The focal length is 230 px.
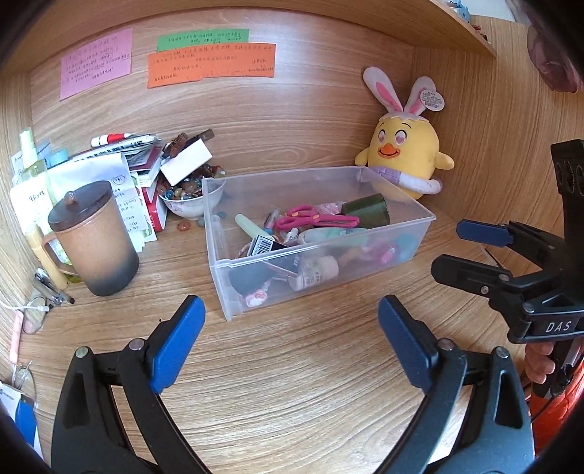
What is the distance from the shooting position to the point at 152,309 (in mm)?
197

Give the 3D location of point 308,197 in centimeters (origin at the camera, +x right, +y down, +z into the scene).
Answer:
(2.6, -5.9, 34.1)

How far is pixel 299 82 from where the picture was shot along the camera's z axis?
327 mm

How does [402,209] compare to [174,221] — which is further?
[174,221]

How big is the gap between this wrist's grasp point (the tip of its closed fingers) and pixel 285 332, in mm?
85

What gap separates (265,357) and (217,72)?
1.272 feet

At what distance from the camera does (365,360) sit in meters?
0.17

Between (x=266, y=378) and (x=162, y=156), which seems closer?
(x=266, y=378)

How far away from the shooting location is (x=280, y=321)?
0.20m

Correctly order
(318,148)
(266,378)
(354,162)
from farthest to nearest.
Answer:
(354,162)
(318,148)
(266,378)

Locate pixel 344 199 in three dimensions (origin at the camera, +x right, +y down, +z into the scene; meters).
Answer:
(0.089, -0.061, 0.371)

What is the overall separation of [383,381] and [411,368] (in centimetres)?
12.0

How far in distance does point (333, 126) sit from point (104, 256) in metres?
0.43

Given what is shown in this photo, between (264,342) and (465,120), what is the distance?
0.48m

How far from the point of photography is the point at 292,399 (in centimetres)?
14.3

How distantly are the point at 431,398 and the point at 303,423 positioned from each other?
0.437 ft

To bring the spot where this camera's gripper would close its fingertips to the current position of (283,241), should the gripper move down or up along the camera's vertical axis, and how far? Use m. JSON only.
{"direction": "up", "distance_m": 0.028}

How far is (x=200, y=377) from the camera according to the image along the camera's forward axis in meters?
0.15

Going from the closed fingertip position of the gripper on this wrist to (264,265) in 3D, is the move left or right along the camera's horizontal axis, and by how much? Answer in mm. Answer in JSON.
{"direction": "left", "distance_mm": 21}

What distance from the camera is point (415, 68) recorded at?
340mm

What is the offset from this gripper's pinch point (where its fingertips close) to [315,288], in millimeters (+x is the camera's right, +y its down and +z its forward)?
(24, 20, 96)

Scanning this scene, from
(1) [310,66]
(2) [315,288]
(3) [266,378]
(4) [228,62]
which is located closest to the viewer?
(3) [266,378]

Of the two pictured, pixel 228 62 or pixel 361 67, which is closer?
pixel 228 62

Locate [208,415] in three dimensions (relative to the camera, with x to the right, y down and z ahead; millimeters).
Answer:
(-65, 140, 124)

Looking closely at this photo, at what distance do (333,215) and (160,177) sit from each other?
0.26 meters

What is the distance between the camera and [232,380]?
0.15m

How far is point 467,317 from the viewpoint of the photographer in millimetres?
198
